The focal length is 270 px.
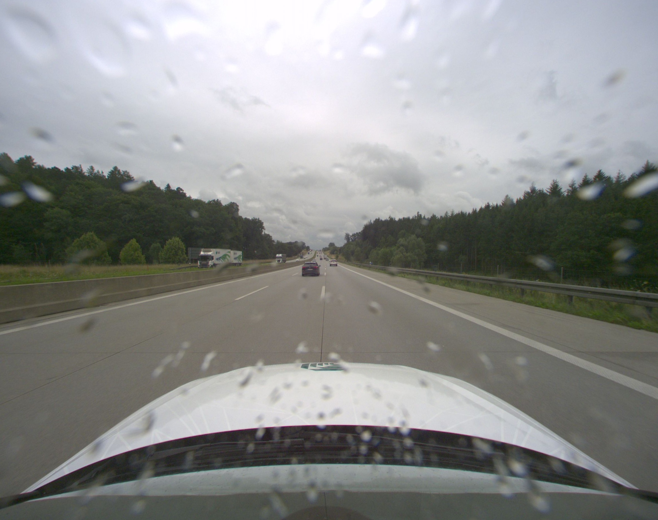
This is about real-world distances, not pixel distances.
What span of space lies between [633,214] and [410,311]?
82.9 metres

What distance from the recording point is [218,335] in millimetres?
5636

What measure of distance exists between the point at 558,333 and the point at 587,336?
44 cm

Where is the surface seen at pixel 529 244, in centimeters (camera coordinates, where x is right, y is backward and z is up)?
(5711, -8037, 430)

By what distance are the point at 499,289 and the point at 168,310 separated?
13387mm

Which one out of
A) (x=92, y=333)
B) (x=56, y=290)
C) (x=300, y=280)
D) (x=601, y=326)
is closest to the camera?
(x=92, y=333)

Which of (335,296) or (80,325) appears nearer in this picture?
(80,325)

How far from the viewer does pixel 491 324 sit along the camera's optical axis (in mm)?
6697

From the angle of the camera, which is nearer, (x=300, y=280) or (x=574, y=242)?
(x=300, y=280)

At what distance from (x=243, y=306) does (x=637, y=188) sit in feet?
373

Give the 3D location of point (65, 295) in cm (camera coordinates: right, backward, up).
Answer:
(-880, -879, -115)

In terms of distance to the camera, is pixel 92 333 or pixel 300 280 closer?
pixel 92 333

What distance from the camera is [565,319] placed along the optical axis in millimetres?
7052

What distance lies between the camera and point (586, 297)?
26.4 ft

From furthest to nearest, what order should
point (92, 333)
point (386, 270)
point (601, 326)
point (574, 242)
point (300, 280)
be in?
point (574, 242) > point (386, 270) > point (300, 280) > point (601, 326) > point (92, 333)

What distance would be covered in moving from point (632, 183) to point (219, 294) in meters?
119

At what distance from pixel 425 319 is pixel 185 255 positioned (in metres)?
71.8

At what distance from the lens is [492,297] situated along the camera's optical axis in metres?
11.1

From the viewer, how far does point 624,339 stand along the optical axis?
5221 mm

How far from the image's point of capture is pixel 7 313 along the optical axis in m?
7.07

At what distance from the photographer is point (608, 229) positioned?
61.7 metres

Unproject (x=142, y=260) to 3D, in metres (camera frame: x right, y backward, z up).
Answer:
(-37.86, -53.86, -0.11)

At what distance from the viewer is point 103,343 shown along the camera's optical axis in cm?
505
